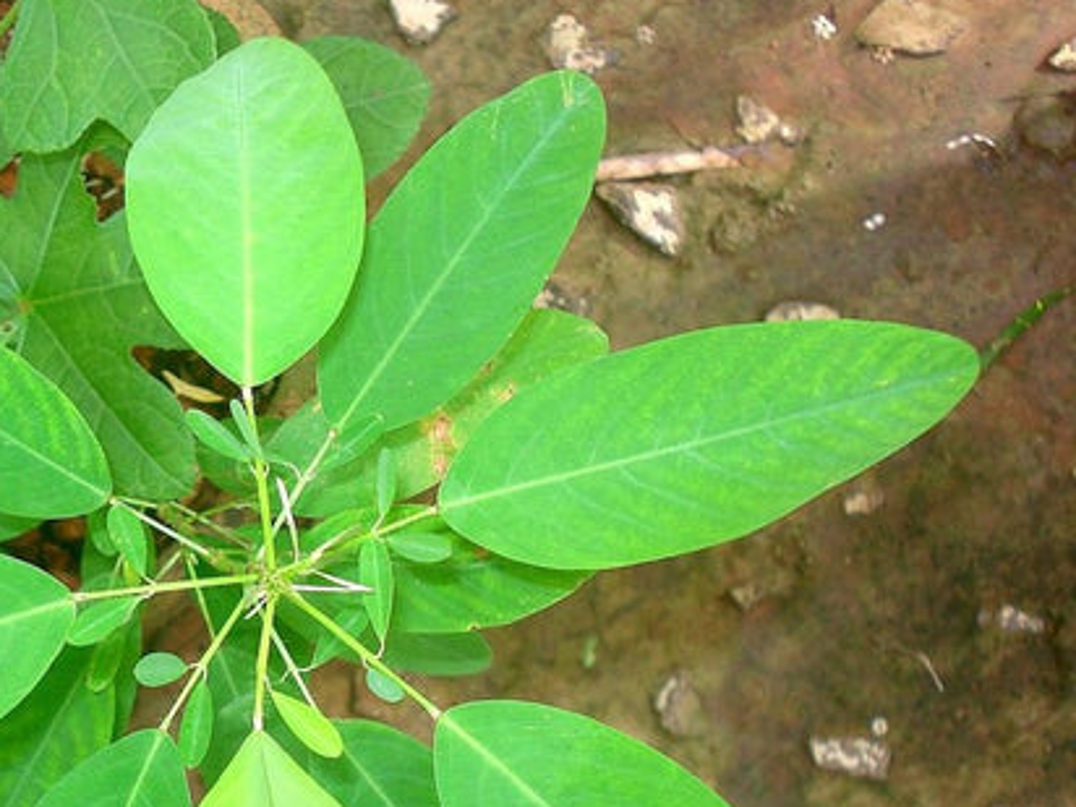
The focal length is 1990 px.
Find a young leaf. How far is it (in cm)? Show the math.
Pixel: (696, 440)
Edge pixels: (445, 513), (978, 361)
Apparent size = sqrt((978 - 445)**2 + (513 - 361)**2) = 554 px
Real size ~ 7.5 cm
Depth = focal length * real size / apparent size = 1990 * 7.5 / 554 = 26.9 cm
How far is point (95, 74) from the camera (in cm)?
32.0
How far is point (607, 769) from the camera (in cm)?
27.5
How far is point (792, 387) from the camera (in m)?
0.266
